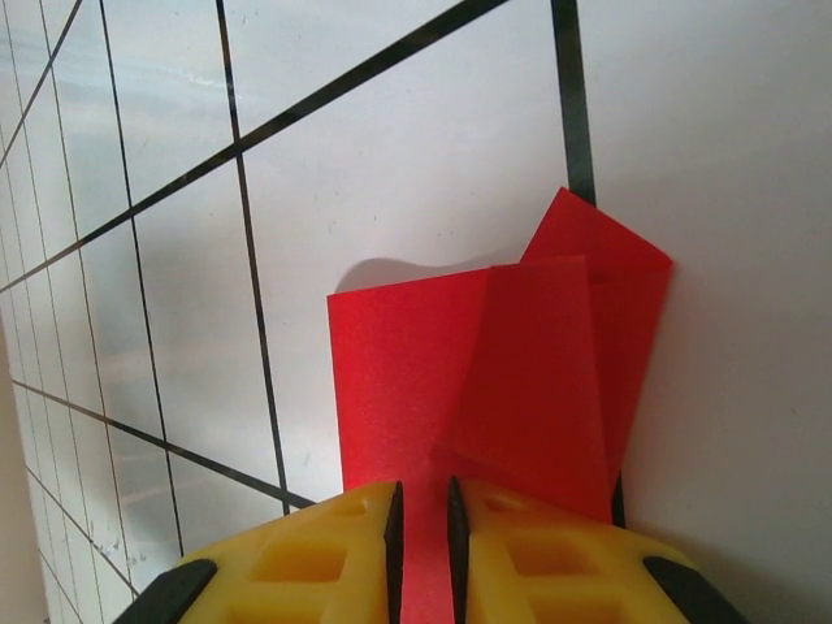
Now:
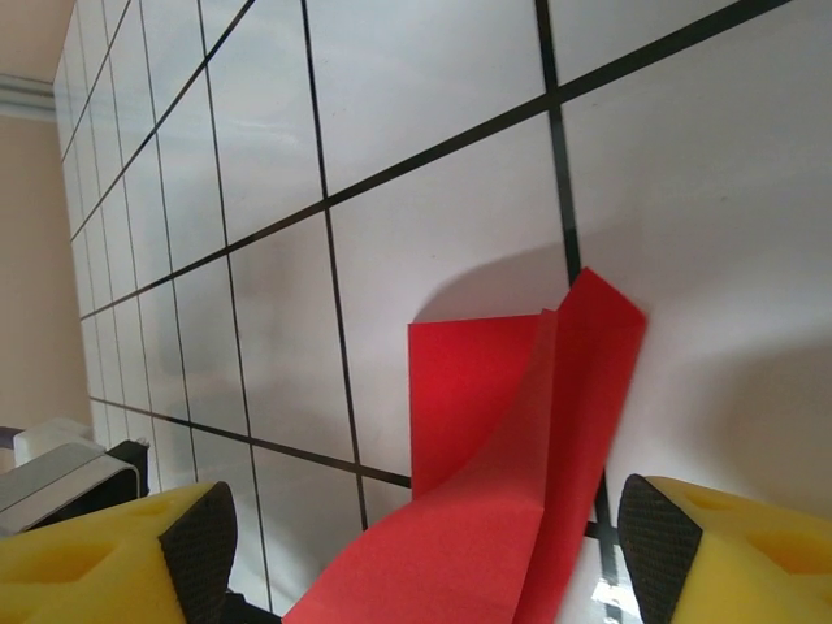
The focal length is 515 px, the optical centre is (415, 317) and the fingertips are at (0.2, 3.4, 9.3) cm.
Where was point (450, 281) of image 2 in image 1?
[400, 242]
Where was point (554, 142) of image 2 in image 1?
[554, 27]
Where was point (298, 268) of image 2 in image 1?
[208, 233]
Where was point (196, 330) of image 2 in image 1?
[105, 308]
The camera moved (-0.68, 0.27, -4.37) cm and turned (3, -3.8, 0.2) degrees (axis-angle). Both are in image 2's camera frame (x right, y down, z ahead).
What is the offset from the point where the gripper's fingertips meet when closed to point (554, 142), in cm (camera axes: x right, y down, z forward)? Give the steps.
Match in image 1: (554, 27)
Lens distortion: small
Without the rotation = (554, 27) rotated by (-3, 3.8, -0.2) degrees = (586, 56)
Shift in y = 56 - 142 = -86 px
Pixels from centre = 56 - 317 = -261 px
Depth = (focal length * move down - pixels from centre * move ahead) / shift = (515 * 0.27 - (-261) * (-4.37)) / (-86) = (139.05 - 1140.57) / (-86) = -1001.52 / (-86) = 11.6 cm
Right of the camera = (x - centre x) * depth / focal length = (554 - 415) * 11.6 / 515 = 3.1 cm
Down from the camera = (y - centre y) * depth / focal length = (142 - 317) * 11.6 / 515 = -3.9 cm
Offset = (right, down, depth) - fingertips = (3.1, -3.9, 11.6) - (0.2, 3.4, 9.3) = (2.9, -7.3, 2.3) cm
Between the fingers? no
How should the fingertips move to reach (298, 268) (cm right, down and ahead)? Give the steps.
Match in image 1: (208, 233)
Lens distortion: small
Without the rotation = (208, 233) rotated by (-3, 3.8, -0.2) degrees = (248, 263)
Shift in x = 248 - 298 = -50 px
Pixels from centre = 248 - 415 = -167 px
Depth = (focal length * move right - pixels from centre * move ahead) / shift = (515 * (-0.68) - (-167) * (-4.37)) / (-50) = (-350.2 - 729.79) / (-50) = -1079.99 / (-50) = 21.6 cm
Right of the camera = (x - centre x) * depth / focal length = (298 - 415) * 21.6 / 515 = -4.9 cm
Down from the camera = (y - centre y) * depth / focal length = (268 - 317) * 21.6 / 515 = -2.1 cm
Offset = (right, down, depth) - fingertips = (-4.9, -2.1, 21.6) - (0.2, 3.4, 9.3) = (-5.1, -5.5, 12.3) cm
Between the fingers? no
